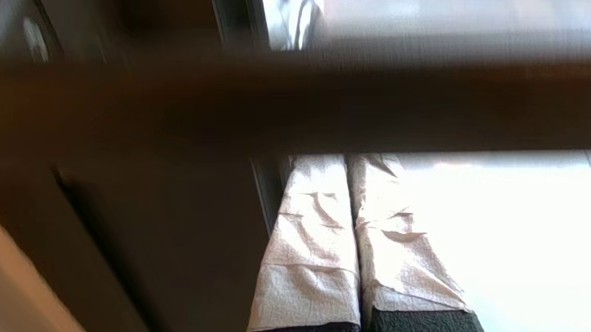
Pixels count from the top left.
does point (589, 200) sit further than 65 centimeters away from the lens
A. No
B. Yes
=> B
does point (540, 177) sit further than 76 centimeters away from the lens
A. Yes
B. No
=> A
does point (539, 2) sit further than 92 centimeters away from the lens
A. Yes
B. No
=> A
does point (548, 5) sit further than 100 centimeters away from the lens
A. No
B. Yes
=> B
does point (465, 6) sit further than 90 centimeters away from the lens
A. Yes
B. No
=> A
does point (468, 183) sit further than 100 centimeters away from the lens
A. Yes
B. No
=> A
